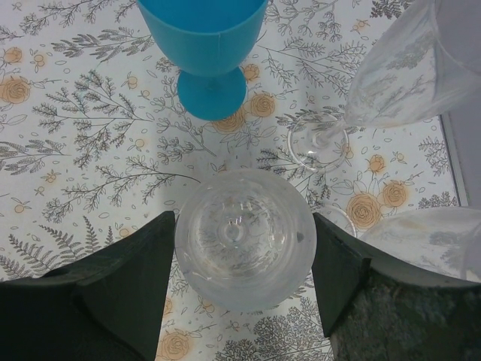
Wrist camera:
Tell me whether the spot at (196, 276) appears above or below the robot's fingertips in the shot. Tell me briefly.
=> In the shot, the spot at (196, 276) is below the robot's fingertips.
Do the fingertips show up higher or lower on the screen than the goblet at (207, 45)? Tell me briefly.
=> The fingertips are lower in the image.
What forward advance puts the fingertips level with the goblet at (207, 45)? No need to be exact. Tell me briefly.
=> 3 inches in the pointing direction.
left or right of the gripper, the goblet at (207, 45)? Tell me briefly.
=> Left, that's it.
